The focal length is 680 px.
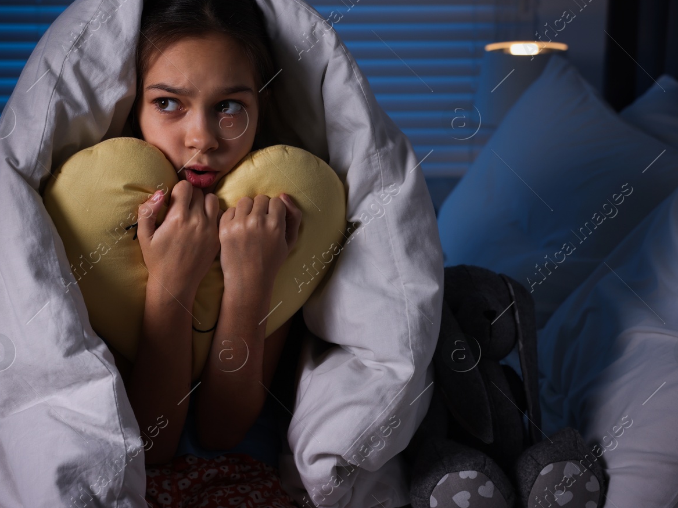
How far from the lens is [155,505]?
829 mm

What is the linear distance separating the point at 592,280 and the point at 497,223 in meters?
0.36

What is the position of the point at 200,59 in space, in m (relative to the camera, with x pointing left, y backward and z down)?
(0.17, -0.84, -0.24)

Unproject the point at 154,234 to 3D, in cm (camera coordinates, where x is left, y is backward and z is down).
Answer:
(21, -78, -2)

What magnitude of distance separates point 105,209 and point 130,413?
0.22 m

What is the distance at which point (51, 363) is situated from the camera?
703 millimetres

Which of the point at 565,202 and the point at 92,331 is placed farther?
the point at 565,202

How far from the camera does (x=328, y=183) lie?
2.78ft

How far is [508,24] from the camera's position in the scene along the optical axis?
7.25 feet

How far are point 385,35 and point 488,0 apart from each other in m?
0.36

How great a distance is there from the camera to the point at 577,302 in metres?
1.18

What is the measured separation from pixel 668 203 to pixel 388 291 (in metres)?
0.59

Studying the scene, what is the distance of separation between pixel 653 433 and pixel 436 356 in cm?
29

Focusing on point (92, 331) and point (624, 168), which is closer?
point (92, 331)

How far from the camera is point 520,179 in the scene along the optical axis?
1537 millimetres

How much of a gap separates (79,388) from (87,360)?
0.03 m

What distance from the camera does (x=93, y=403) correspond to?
70 cm

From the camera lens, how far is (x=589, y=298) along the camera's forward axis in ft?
3.74

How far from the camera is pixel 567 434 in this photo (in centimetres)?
90

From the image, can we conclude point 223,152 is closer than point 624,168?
Yes

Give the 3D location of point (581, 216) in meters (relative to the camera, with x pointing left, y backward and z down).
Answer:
(-0.49, -1.35, -0.08)

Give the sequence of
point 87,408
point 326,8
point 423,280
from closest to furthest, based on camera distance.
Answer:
point 87,408 < point 423,280 < point 326,8

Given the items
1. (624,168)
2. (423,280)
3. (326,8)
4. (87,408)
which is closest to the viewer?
(87,408)
